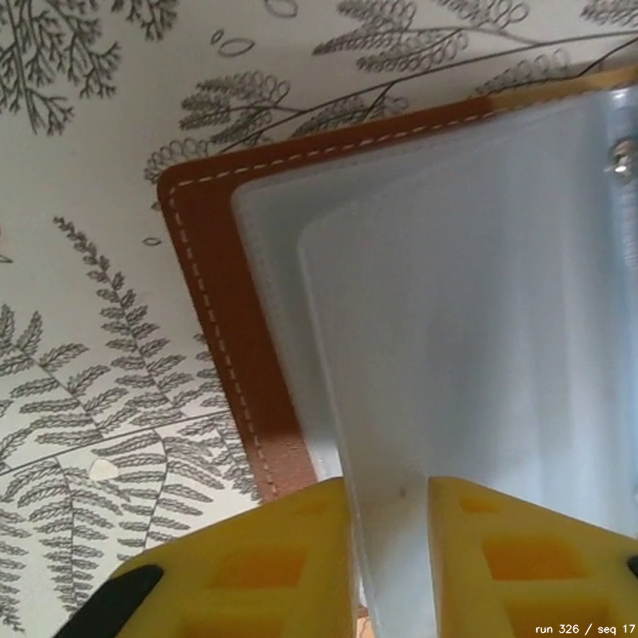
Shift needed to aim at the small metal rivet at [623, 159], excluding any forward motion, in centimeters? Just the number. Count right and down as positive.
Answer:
[+3.9, -5.2]
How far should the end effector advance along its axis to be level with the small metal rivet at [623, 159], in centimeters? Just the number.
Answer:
2.7
